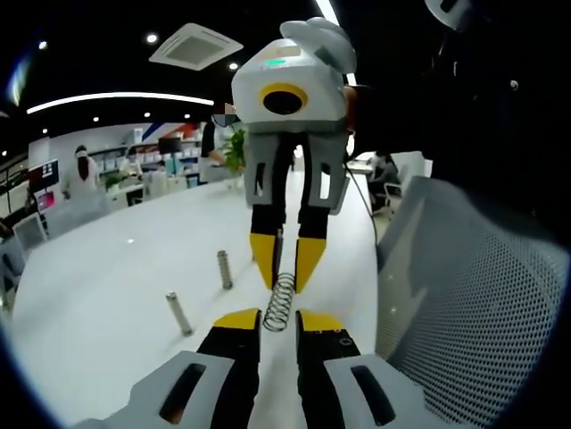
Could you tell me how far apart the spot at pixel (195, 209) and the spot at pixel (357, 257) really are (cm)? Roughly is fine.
Approximately 62 centimetres.

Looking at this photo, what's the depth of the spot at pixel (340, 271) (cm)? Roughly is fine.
Approximately 29 centimetres.

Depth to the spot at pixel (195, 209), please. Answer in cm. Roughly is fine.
Approximately 70 centimetres.

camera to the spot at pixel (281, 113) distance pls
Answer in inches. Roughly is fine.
Approximately 4 inches.

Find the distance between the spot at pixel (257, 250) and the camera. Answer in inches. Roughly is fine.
Approximately 6 inches.

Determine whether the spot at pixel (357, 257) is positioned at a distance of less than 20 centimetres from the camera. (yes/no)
No.

